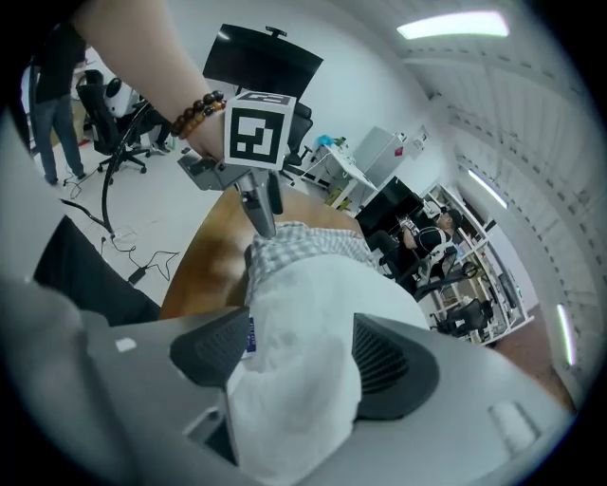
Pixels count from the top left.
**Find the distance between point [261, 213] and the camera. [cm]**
20.7 centimetres

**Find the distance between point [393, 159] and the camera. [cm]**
172.3 centimetres

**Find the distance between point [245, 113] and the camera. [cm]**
11.4 centimetres

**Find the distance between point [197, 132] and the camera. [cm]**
12.3 centimetres

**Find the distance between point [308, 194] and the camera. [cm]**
209.7 centimetres

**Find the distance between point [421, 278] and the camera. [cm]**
110.4 centimetres

